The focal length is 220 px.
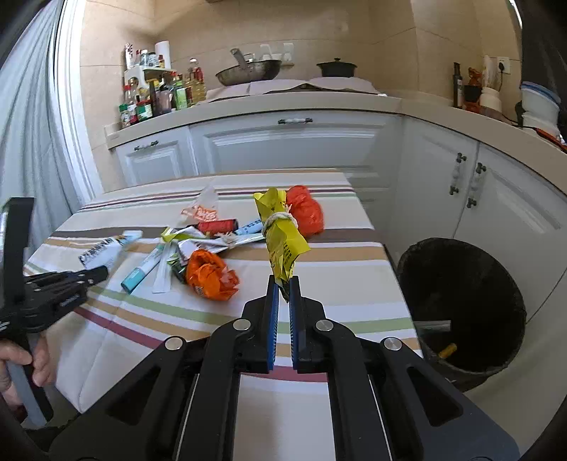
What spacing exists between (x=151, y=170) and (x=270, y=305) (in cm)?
92.4

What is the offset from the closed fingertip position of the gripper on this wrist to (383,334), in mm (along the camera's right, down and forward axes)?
(80, 50, 22)

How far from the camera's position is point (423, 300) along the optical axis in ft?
1.26

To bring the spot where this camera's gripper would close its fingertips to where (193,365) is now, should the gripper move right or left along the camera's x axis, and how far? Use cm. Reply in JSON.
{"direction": "left", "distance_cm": 3.3}

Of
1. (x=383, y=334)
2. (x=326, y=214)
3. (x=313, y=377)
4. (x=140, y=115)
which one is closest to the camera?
(x=313, y=377)

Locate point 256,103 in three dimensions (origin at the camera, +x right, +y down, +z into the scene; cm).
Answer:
(-9.6, -42.5, 64.8)

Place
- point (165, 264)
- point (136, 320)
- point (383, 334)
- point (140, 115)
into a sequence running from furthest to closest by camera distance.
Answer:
point (140, 115)
point (165, 264)
point (136, 320)
point (383, 334)

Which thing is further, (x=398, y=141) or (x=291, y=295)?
(x=398, y=141)

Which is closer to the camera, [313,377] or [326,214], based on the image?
[313,377]

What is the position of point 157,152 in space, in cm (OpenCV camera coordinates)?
(-51.4, -30.8, 73.4)

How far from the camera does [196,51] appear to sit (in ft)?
3.00

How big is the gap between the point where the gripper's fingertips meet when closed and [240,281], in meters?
0.10

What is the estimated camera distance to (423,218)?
64.6cm

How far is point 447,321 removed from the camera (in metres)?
0.32

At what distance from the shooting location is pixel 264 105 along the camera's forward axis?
65.4 cm

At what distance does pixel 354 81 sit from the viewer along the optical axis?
729 millimetres

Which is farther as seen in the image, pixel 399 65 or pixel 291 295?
pixel 399 65

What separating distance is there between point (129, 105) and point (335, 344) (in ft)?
3.47

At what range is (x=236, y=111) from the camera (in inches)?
26.11

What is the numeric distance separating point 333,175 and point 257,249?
10.51 inches

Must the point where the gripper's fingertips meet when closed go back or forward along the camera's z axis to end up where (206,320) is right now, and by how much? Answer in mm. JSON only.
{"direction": "forward", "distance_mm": 48}

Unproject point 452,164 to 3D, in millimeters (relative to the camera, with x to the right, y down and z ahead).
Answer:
(466, -180, 458)

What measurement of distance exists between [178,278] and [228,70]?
91.7 centimetres

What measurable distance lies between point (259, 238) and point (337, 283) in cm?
10.7

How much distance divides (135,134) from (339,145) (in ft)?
2.67

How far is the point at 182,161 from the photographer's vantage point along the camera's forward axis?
2.514 ft

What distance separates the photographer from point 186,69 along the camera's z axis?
0.98m
